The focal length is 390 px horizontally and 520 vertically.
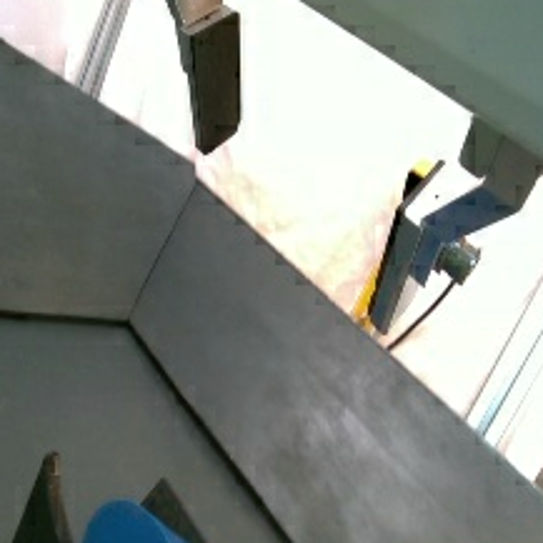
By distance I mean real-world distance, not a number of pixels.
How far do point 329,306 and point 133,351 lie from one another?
9.50 inches

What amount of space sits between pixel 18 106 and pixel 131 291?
7.49 inches

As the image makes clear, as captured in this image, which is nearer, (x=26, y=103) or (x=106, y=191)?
(x=26, y=103)

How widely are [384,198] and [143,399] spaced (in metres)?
0.39

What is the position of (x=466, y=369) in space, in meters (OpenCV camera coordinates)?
(0.256, 0.096, 0.510)

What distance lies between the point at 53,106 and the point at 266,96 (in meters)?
0.36

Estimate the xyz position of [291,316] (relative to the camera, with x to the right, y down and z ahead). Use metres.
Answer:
(0.025, 0.042, 0.488)

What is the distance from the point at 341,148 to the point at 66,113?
37.9 cm

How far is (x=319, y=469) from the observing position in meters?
0.39

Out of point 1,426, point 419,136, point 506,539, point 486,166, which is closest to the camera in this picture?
point 486,166

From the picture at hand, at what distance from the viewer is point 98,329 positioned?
1.456ft

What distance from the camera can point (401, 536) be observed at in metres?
0.35

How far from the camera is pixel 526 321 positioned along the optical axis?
461 millimetres

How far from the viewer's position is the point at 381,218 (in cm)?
57.7

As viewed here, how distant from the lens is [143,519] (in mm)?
163

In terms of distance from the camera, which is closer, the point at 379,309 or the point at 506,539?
the point at 379,309

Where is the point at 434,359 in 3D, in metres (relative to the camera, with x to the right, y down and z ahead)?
(0.220, 0.089, 0.529)

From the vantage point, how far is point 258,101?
693 mm

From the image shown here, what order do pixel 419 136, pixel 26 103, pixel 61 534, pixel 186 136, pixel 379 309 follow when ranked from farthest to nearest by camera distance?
pixel 186 136
pixel 419 136
pixel 26 103
pixel 61 534
pixel 379 309

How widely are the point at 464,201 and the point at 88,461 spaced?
301mm

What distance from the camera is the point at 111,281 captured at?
1.518 ft

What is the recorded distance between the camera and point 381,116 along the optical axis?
0.58 meters

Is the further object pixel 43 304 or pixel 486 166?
pixel 43 304
